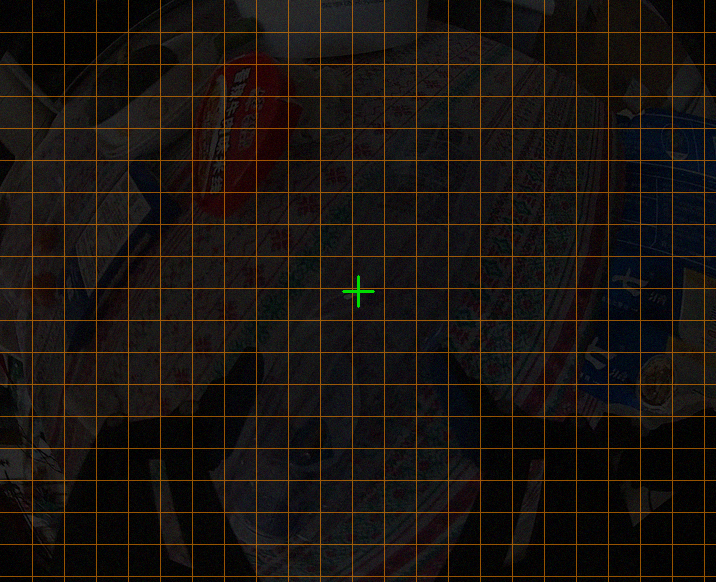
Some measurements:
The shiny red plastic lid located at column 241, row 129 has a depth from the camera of 135 mm.
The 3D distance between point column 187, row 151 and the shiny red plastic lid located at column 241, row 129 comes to 115 mm.
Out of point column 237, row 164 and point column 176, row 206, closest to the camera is point column 237, row 164.
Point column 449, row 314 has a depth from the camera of 141 mm.
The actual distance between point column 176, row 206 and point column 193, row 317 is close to 89 mm.
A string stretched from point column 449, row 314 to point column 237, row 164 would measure 144 mm.
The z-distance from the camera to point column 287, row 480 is 126 mm.
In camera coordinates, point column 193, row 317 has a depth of 161 mm.
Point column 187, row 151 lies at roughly 204 mm from the camera.
